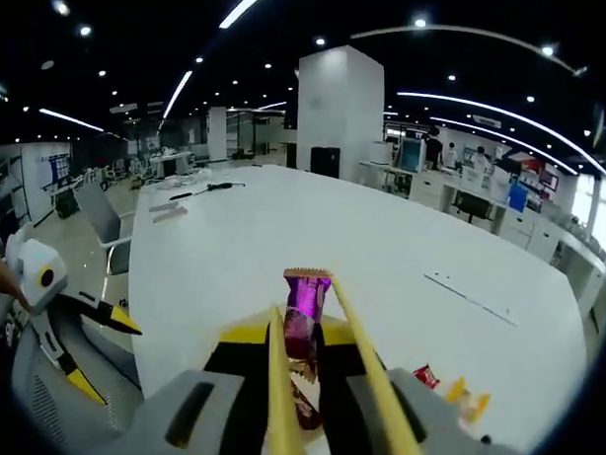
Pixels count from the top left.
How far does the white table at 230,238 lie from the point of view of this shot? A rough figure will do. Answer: Around 54 centimeters
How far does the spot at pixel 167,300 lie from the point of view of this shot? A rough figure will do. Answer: Around 31 centimeters
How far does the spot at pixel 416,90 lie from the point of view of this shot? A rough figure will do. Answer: Around 349 centimeters
